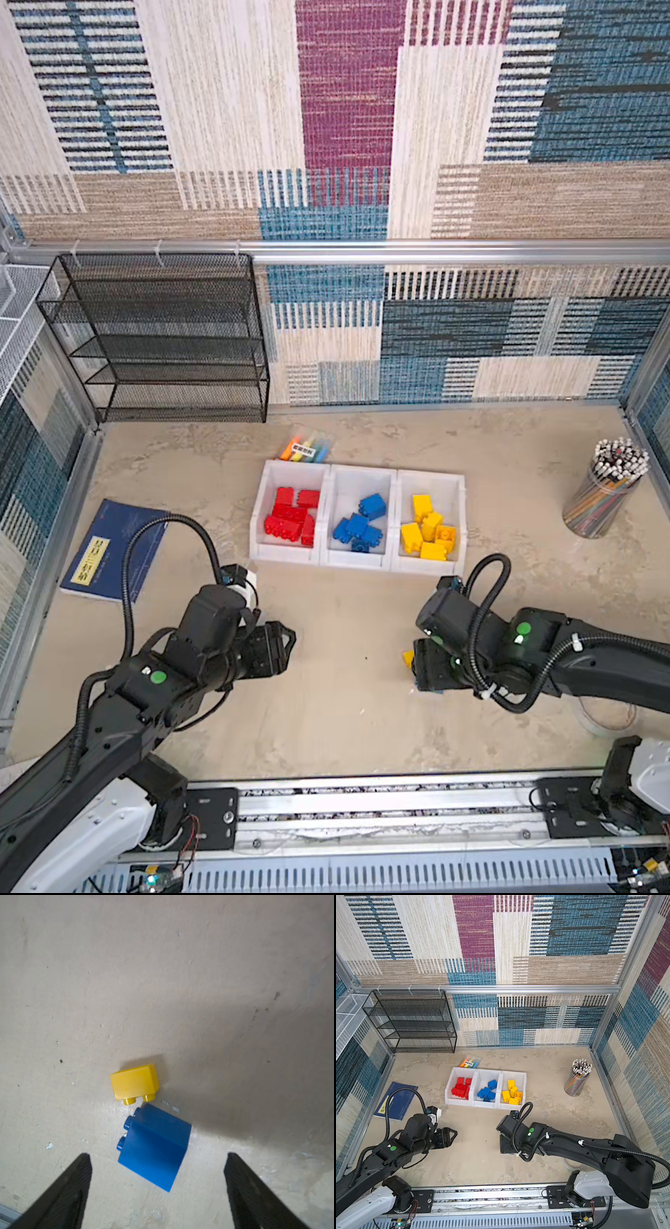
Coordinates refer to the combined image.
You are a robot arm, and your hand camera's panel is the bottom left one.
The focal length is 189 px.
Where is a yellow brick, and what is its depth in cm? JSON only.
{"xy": [135, 1083], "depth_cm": 13.5}
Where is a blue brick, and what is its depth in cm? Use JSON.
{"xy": [154, 1146], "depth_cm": 12.0}
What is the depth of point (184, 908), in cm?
12.9
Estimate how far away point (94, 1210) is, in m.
0.176
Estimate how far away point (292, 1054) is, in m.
0.122
